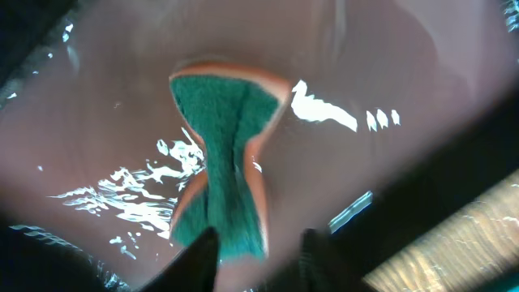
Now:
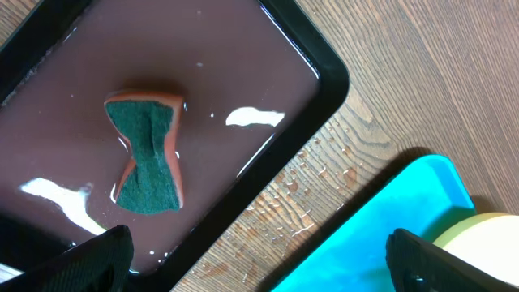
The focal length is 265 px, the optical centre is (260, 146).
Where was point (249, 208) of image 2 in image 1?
hidden
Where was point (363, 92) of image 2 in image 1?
out of view
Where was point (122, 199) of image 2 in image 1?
[180, 231]
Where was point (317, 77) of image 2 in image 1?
[516, 64]
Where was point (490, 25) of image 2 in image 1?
out of view
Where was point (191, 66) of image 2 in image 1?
[311, 29]
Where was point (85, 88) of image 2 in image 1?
[144, 52]
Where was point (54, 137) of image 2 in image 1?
[95, 124]
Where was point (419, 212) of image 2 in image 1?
out of view
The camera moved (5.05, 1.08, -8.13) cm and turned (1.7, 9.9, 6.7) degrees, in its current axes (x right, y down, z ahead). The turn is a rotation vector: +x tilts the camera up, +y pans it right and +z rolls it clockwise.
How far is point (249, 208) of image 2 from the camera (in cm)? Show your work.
Same point in image 1: hidden, so can't triangulate
Depth: about 26.6 cm
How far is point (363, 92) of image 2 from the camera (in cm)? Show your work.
Same point in image 1: out of view, so can't triangulate
Depth: about 26.4 cm
